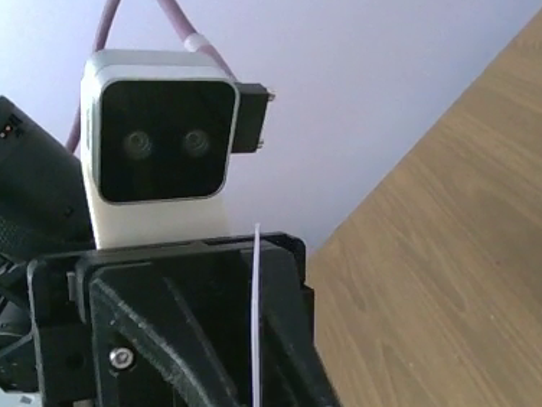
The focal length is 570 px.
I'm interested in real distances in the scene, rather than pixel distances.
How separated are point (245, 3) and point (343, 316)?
0.330 metres

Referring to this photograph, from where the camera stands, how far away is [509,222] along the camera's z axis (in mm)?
436

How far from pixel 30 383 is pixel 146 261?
183 mm

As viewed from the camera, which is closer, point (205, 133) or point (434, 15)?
point (205, 133)

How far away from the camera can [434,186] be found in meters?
0.550

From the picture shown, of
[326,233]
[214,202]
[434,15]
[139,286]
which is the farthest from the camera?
[326,233]

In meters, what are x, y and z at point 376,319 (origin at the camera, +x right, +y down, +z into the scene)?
(0.093, 0.103, 0.494)

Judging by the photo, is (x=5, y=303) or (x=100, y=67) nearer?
(x=100, y=67)

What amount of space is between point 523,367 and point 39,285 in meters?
0.298

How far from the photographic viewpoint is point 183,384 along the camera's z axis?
0.136 metres

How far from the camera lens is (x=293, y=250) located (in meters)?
0.215

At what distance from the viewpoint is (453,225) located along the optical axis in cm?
48.9

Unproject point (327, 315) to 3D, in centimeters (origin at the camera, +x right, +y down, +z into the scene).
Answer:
(5.7, 11.3, 56.2)

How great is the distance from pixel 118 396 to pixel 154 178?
0.221 ft

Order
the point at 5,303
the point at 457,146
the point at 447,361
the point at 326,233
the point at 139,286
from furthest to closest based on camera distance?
the point at 326,233 → the point at 457,146 → the point at 447,361 → the point at 5,303 → the point at 139,286

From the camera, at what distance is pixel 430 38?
0.627 metres

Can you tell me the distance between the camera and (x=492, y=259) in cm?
42.8

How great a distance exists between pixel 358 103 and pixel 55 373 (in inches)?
20.52

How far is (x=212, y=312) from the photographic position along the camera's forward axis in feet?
0.595

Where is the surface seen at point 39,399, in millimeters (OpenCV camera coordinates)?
(-171, 144, 398)

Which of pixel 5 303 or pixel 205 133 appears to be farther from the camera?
pixel 5 303

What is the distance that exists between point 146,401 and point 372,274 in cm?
40.2

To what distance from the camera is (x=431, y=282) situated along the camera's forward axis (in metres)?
0.466
